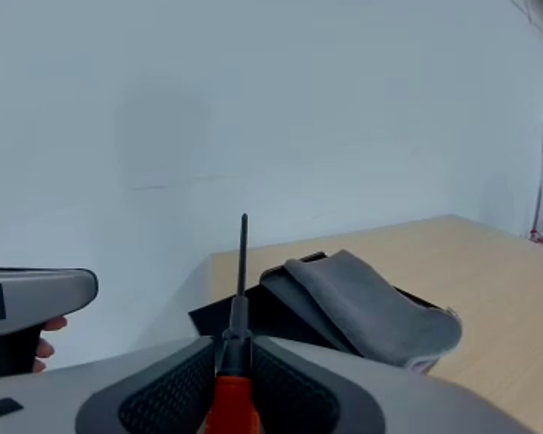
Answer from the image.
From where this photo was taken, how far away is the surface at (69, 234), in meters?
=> 0.510 meters
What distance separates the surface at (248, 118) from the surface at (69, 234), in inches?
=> 24.6 inches
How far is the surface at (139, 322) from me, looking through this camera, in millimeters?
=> 635 millimeters
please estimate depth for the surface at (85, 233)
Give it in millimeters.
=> 524 millimeters
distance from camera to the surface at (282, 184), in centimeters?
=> 64.4 centimeters
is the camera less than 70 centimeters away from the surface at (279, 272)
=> yes
